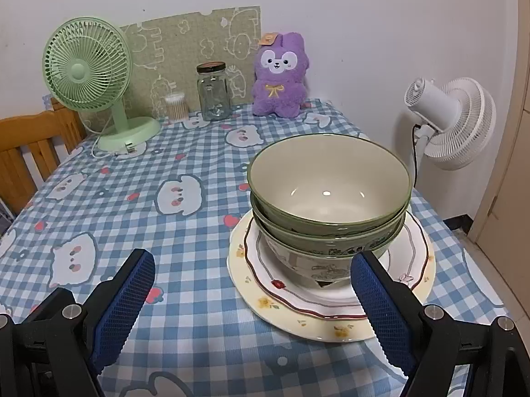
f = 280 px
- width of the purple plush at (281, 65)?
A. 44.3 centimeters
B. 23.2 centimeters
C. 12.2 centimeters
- C
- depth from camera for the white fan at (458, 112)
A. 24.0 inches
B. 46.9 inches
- A
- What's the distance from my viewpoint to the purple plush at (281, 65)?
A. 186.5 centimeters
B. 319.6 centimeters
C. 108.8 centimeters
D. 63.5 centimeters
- D
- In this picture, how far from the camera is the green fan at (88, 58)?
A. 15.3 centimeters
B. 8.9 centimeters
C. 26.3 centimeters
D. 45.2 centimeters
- D
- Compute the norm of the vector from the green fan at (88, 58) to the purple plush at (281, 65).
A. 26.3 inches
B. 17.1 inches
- B
